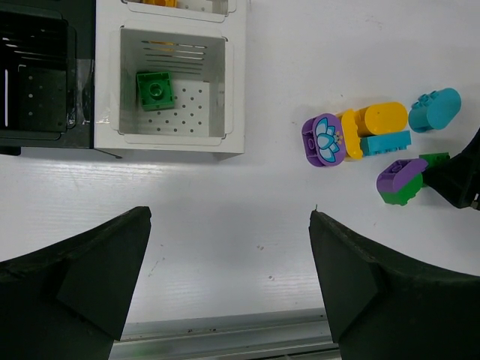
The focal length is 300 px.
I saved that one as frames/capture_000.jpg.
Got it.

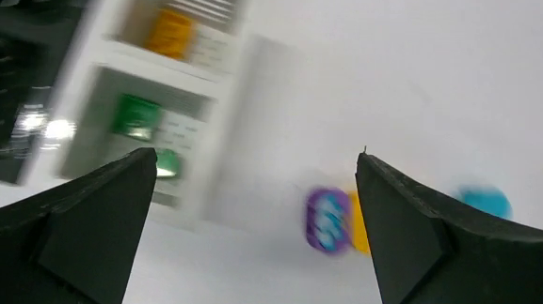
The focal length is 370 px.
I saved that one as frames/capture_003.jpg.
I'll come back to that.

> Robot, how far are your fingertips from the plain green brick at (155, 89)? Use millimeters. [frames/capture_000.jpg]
204 mm in a straight line.
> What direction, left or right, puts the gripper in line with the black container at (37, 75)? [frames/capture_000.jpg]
Hmm, left.
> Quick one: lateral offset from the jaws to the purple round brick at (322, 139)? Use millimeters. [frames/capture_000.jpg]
Roughly 102 mm right for the purple round brick at (322, 139).
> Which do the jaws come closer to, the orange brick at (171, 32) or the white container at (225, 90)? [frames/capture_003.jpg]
Looks like the white container.
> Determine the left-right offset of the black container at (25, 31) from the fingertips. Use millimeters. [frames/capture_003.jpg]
That's 145 mm left.
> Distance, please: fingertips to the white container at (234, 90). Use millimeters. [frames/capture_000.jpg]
My estimate: 111 mm.
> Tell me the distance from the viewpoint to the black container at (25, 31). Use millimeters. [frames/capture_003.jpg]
Around 225 mm.
